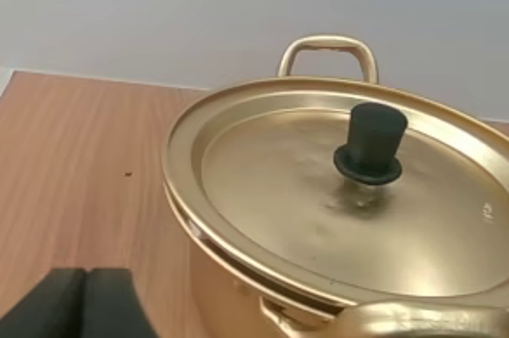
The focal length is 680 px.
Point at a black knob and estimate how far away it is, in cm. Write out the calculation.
Position in the image: (370, 143)
Opposite edges: (364, 184), (376, 102)
Size in pixels = √((376 - 364)² + (184 - 102)²) = 83 px
Actual size ≈ 3.4 cm
Distance = focal length × actual size / size in pixels = 680 × 3.4 / 83 = 27.9 cm
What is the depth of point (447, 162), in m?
0.300
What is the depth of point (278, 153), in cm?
29.1
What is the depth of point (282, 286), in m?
0.225
